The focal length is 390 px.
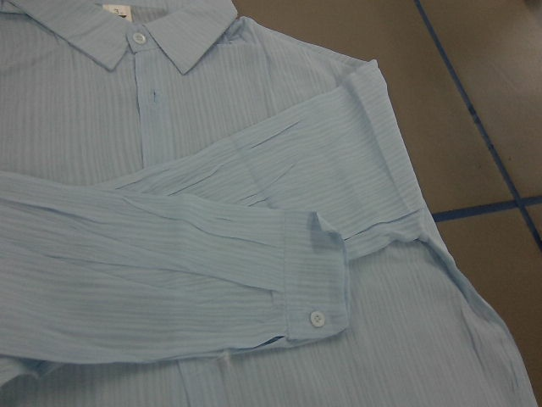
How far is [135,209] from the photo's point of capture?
30.5cm

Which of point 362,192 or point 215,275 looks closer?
point 215,275

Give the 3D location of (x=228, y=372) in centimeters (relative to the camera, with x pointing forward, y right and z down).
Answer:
(27.8, -3.0, 11.8)

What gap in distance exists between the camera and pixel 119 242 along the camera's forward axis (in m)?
0.291

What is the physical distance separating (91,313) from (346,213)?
0.750 feet

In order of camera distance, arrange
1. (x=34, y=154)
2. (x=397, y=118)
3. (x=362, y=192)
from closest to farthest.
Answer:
(x=34, y=154), (x=362, y=192), (x=397, y=118)

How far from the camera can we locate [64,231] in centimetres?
28.3

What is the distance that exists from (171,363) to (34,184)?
164 mm

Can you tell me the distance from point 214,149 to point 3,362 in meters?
0.217

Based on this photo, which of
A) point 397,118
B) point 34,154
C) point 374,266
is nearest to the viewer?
point 34,154

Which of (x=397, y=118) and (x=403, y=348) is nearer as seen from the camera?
(x=403, y=348)

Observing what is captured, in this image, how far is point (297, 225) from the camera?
344 mm

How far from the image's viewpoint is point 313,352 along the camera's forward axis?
30.5 cm

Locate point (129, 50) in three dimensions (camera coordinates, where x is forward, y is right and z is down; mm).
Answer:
(371, -134, -146)

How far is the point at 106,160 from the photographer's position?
318 millimetres

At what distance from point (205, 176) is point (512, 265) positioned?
12.99 inches

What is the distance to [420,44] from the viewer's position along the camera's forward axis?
521 mm

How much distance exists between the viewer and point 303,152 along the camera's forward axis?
1.270 feet

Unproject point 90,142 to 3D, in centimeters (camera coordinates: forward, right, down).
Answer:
(32.0, -14.7, -5.2)

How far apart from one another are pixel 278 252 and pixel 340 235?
0.065 meters

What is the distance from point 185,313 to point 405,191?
0.804 feet

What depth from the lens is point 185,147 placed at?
0.346 metres

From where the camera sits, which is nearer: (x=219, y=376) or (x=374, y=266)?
(x=219, y=376)
